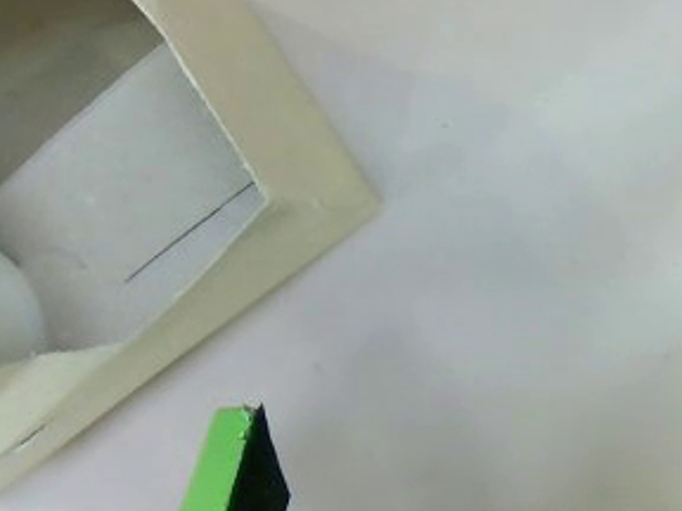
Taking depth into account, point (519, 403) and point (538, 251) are 4.3 cm apart.
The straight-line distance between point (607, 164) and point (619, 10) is 4.4 cm.
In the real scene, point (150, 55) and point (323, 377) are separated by 11.6 cm, point to point.
